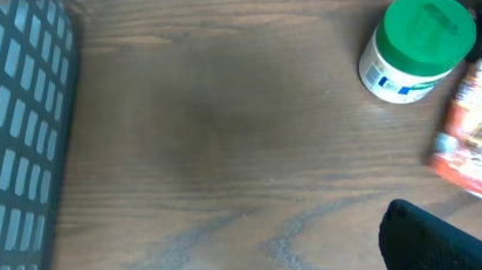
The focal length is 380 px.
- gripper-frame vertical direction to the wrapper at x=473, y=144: Down.
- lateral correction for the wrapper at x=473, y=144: Right.
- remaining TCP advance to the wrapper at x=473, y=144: 203 millimeters.
